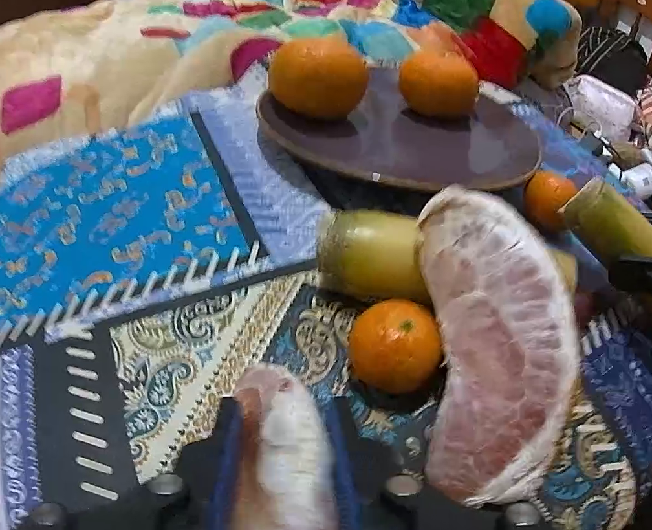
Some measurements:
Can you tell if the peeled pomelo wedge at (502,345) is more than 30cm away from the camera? no
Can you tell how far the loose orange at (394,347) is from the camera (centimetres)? approx. 12.6cm
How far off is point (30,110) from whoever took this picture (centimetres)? approx. 37.0cm
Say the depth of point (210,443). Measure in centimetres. approx. 9.0cm
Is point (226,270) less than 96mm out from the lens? no
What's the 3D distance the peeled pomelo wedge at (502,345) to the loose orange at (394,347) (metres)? approx. 0.036m
